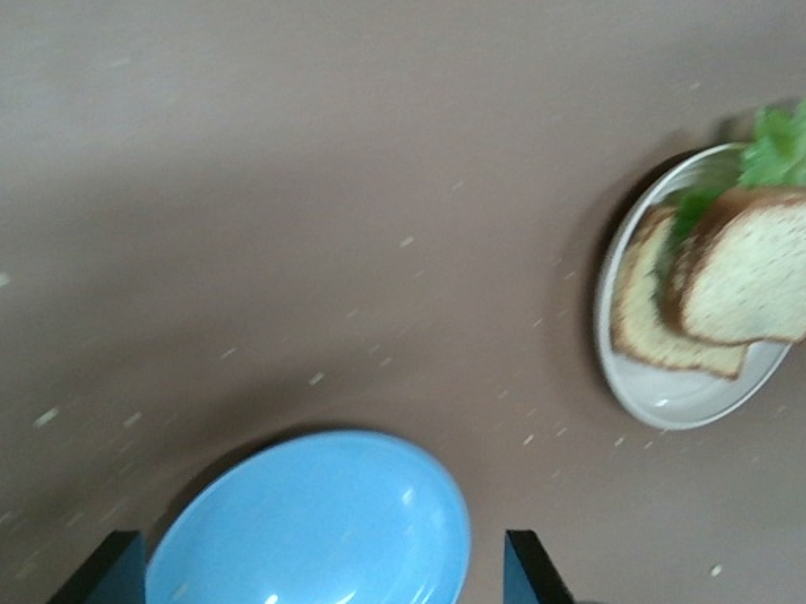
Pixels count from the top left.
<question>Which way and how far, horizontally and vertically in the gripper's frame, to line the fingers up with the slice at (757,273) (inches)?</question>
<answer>10.4 right, 2.7 up</answer>
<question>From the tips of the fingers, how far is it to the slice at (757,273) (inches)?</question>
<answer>14.1</answer>
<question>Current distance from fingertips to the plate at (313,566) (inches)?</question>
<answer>9.3</answer>
